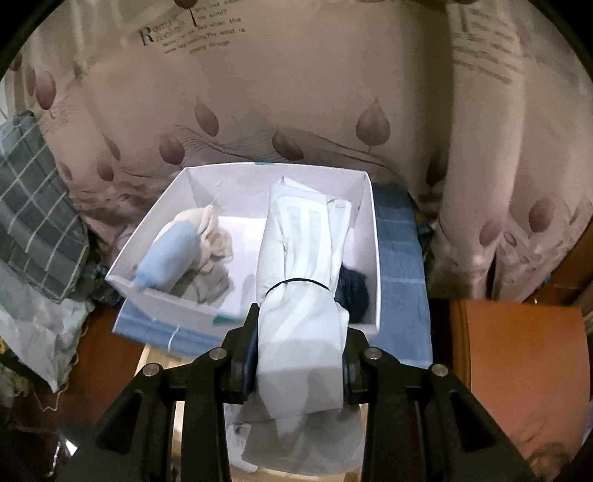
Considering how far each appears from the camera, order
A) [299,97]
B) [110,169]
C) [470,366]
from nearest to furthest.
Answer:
[470,366]
[299,97]
[110,169]

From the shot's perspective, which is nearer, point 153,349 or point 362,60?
point 362,60

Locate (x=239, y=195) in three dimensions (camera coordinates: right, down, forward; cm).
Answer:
(-9.4, -9.1, 36.7)

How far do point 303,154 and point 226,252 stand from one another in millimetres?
213

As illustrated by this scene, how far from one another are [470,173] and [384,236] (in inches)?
7.21

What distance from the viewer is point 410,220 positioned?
1.263ft

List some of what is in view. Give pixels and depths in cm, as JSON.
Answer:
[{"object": "white box", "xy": [371, 237], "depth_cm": 23.6}]

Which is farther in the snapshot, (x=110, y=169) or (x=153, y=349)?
(x=110, y=169)

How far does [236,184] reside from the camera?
0.35 m

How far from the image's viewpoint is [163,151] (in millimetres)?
420

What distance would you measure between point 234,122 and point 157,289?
0.985 ft

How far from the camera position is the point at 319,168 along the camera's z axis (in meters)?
0.31

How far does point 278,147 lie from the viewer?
377mm

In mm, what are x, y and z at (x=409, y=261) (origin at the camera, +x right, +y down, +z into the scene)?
(181, 19, 330)

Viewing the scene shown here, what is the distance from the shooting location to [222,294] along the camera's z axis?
1.016 feet

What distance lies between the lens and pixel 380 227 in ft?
1.24

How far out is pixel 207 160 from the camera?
45.1 centimetres

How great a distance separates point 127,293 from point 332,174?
0.31 m
